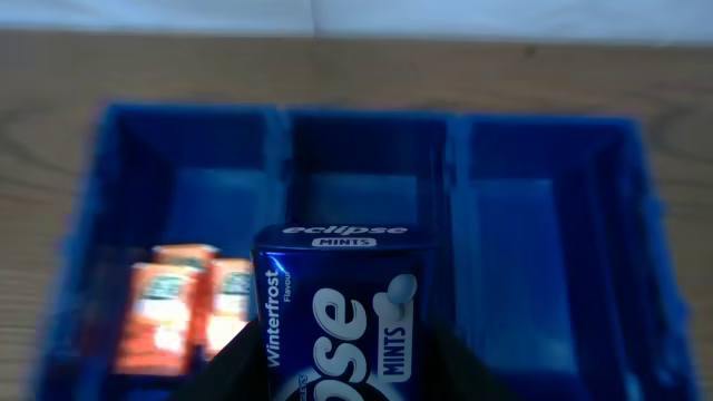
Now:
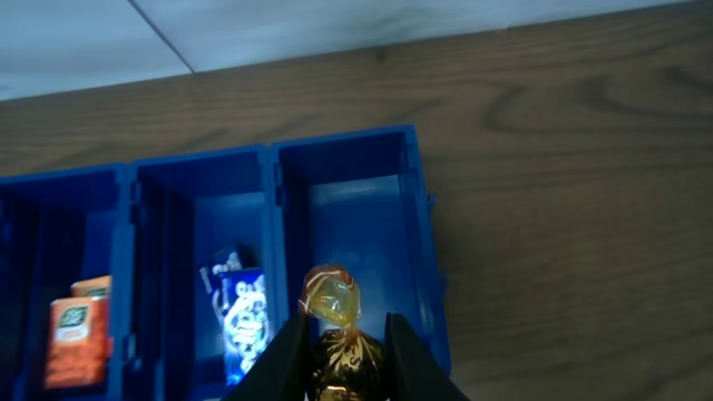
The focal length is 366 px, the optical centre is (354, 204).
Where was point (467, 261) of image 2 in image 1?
hidden
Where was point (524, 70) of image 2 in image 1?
[687, 95]
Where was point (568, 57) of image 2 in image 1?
out of view
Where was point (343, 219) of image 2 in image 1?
[486, 224]
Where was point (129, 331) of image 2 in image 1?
hidden
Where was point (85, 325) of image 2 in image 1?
[178, 301]
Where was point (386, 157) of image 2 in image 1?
[564, 158]
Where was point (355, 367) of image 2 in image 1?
moved
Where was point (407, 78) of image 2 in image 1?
[557, 82]
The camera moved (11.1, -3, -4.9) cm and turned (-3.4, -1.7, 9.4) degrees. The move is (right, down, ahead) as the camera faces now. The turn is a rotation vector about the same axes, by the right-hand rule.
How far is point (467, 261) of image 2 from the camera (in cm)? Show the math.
Same point in image 1: hidden, so can't triangulate
Depth ≈ 29.8 cm
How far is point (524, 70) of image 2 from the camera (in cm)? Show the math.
Same point in image 1: (687, 95)
Lens distortion: small
Corrected for the turn = (687, 95) rotated by (3.4, 1.7, -9.4) degrees = (690, 10)
Parallax in x = 690 − 524 = 166 px
Pixels from centre = 690 − 354 = 336 px
Depth = (focal length × move right − pixels from centre × move ahead) ÷ parallax = (366 × 11.1 − 336 × (-4.9)) ÷ 166 = (4062.6 − (-1646.4)) ÷ 166 = 5709 ÷ 166 = 34.4 cm
